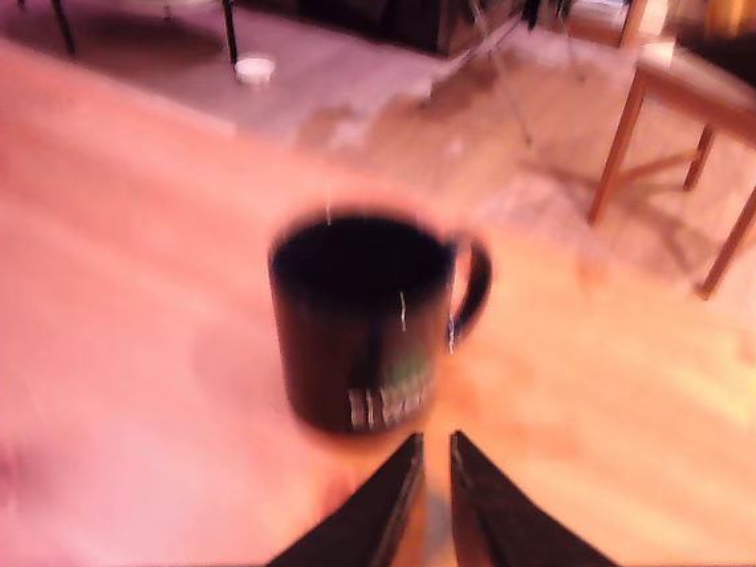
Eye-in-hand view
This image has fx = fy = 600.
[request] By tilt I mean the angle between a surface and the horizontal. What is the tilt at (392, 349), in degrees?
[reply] 89 deg.
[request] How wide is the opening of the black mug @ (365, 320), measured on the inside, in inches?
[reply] 3.0 inches.
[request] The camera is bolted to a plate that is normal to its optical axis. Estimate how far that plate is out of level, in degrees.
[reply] 48 deg.
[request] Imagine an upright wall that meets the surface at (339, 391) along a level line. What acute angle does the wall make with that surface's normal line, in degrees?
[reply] 89 deg.
